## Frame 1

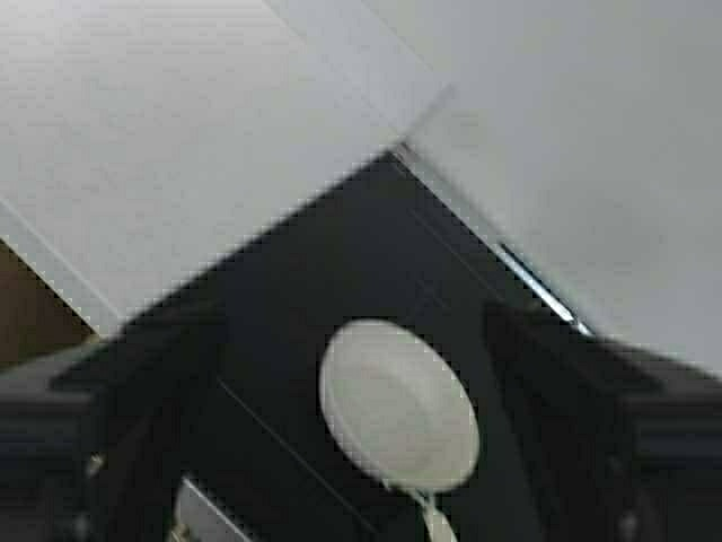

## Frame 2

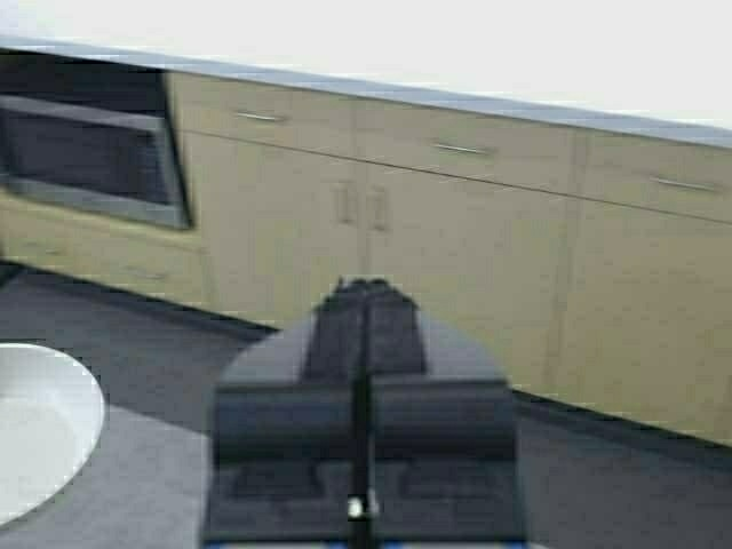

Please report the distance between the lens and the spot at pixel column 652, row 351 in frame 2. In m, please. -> 1.36
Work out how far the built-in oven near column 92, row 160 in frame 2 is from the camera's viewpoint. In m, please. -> 1.75
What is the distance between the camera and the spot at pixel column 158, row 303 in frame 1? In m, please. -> 0.54
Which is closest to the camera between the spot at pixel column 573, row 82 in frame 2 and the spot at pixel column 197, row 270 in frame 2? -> spot at pixel column 573, row 82 in frame 2
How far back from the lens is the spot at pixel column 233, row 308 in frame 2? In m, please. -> 1.78
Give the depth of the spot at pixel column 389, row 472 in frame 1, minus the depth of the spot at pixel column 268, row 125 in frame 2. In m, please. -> -0.88
